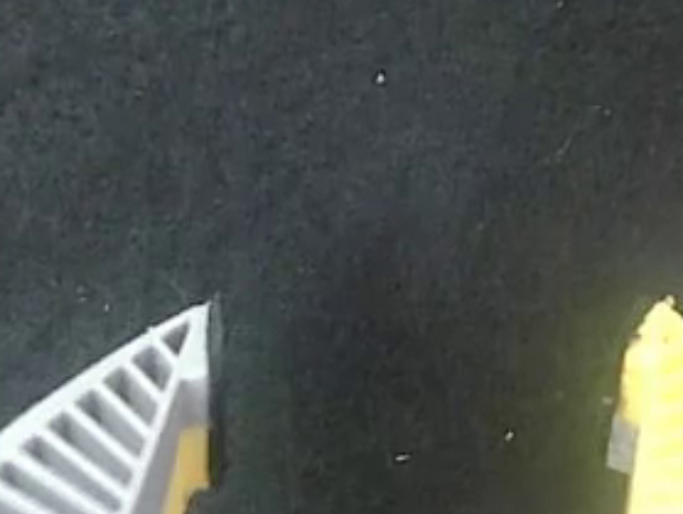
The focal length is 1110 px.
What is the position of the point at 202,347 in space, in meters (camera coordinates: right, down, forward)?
(-0.015, 0.010, 0.122)

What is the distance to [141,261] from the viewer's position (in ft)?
0.54

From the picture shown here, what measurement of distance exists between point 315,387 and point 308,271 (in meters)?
0.02

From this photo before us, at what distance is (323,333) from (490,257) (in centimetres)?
2.9

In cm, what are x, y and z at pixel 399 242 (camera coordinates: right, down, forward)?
(0.9, -0.2, 17.1)

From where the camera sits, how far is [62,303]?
16.2 centimetres

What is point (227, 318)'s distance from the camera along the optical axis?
0.17 metres

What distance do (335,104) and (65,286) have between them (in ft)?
0.16

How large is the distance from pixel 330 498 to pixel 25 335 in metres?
0.05

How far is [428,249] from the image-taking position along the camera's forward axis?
171 millimetres

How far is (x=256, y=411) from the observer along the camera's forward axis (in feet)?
0.54

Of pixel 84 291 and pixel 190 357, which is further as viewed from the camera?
pixel 84 291

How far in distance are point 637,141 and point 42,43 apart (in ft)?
0.31

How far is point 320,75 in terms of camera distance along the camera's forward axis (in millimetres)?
174

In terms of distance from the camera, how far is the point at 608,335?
17.3 cm

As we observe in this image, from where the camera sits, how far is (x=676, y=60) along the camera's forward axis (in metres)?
0.18

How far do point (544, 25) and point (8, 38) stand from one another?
85 millimetres

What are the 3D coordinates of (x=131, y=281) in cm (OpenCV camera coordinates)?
(-3.1, 0.4, 16.4)

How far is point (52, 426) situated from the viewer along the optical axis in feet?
0.36

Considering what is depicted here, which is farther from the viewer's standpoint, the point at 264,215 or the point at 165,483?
the point at 264,215

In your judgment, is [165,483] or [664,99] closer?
[165,483]
